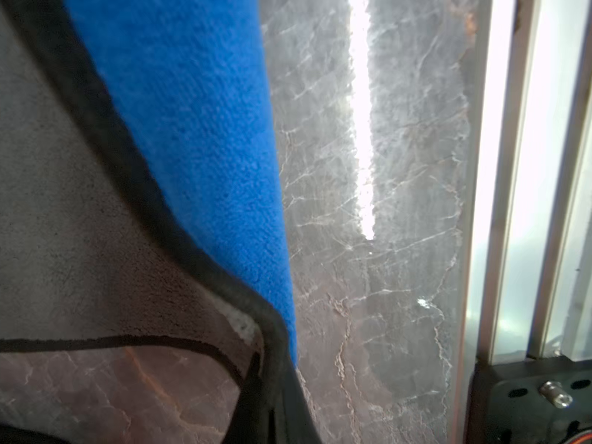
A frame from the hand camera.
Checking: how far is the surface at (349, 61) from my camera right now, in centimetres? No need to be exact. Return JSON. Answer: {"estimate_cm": 10}
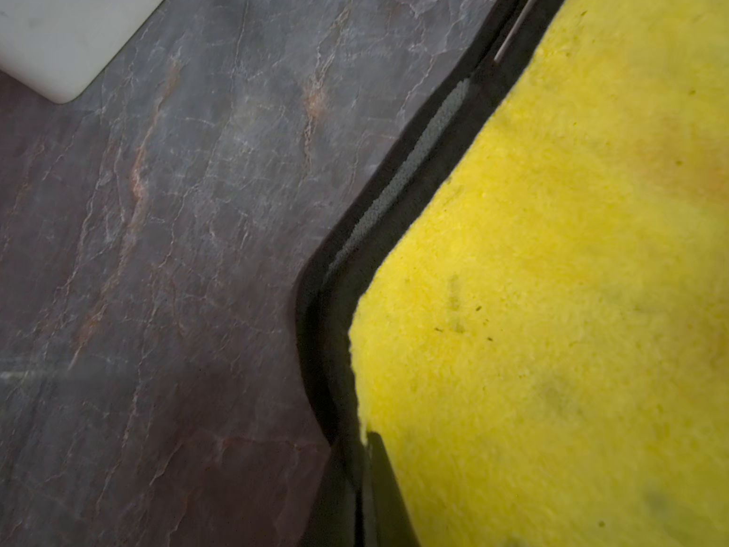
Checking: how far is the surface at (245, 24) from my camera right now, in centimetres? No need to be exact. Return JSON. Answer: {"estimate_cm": 18}
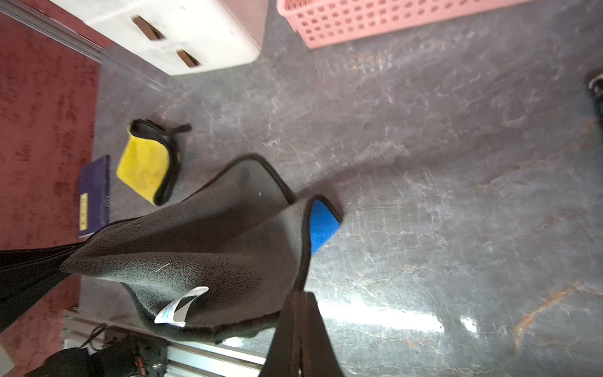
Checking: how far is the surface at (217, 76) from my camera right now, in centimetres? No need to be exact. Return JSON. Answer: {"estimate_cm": 44}
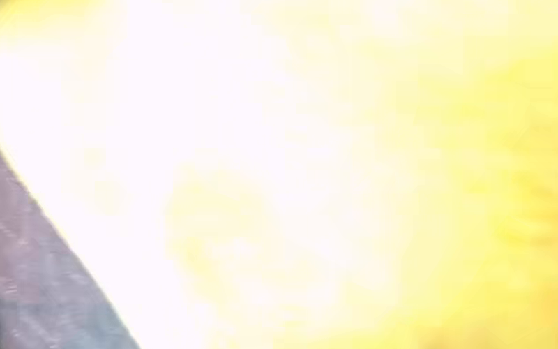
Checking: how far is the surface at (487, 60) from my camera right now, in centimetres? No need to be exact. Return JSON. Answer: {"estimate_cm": 5}
